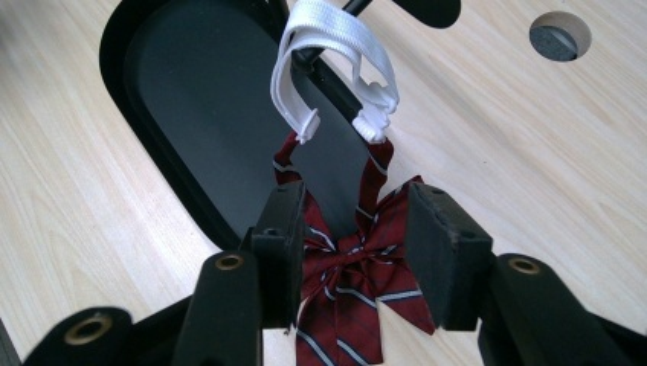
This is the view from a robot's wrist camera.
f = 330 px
The white strap @ <325, 23> from the point at <153, 124>, distance?
About 25.6 cm apart.
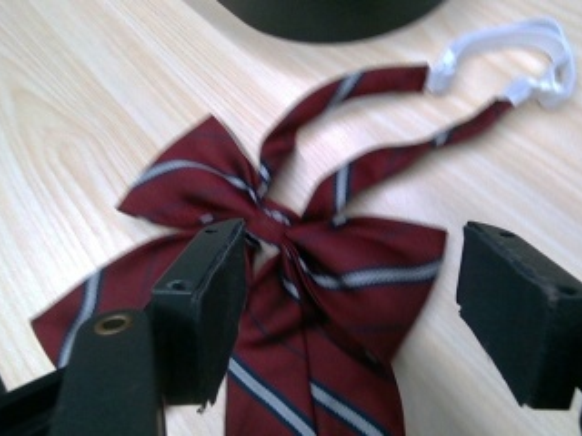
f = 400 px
The point at <573, 148> from the point at <528, 267>, distance?
About 12.5 cm apart.
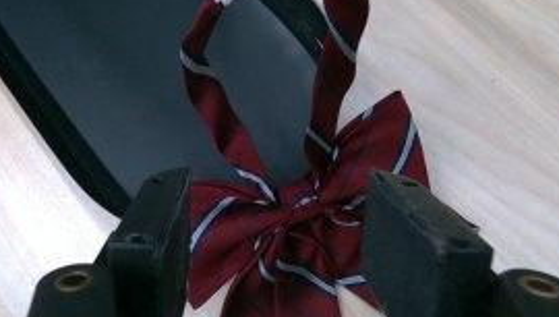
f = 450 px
The point at <15, 112> from the point at <471, 50>, distance?
About 26.8 cm apart.
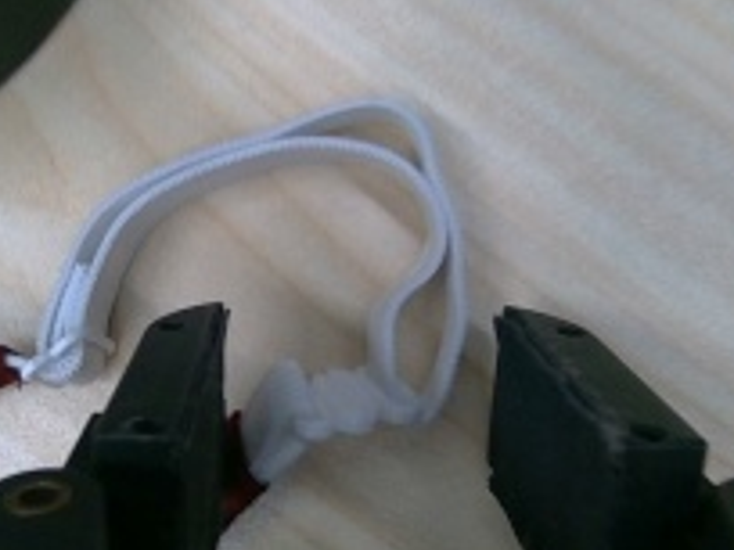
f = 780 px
The point at <41, 174> from the point at <8, 278>, distance?
About 1.7 cm apart.
